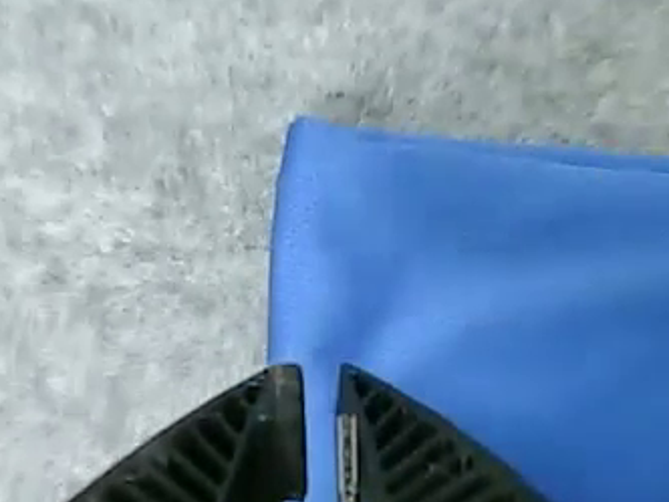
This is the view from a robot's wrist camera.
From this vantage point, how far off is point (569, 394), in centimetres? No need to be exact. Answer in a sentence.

Along the camera's viewing axis, point (569, 394) is 17 cm out.

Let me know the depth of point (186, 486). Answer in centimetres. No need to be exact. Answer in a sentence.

Point (186, 486) is at a depth of 11 cm.

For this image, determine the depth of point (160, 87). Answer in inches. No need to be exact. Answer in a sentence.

Point (160, 87) lies at roughly 7 in from the camera.

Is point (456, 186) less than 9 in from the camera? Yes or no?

Yes.

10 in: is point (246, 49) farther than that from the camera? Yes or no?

No.

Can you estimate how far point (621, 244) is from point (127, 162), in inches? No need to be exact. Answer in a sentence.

As the crow flies, point (127, 162) to point (621, 244) is 4 in.

